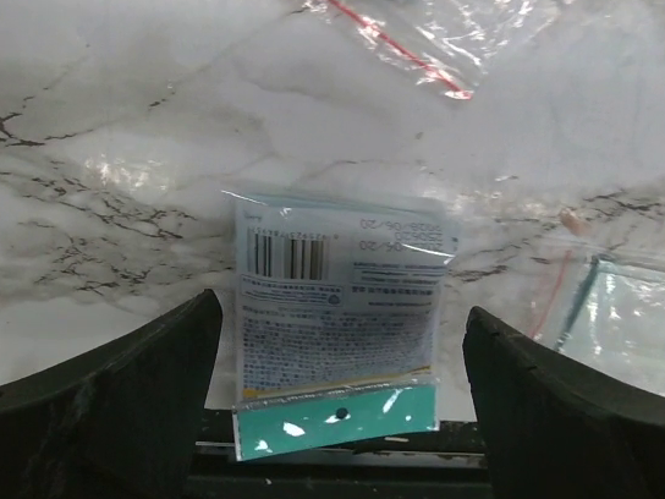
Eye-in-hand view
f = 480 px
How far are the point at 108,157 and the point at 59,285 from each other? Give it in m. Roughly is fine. About 0.05 m apart.
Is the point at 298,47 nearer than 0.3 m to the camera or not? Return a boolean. true
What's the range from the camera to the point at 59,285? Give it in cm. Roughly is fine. Roughly 16 cm from the viewpoint.
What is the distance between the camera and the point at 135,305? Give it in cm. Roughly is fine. It's roughly 17 cm from the lens.
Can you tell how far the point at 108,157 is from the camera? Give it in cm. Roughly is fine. That's 15 cm.
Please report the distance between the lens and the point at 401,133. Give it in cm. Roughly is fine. I'd estimate 15 cm.
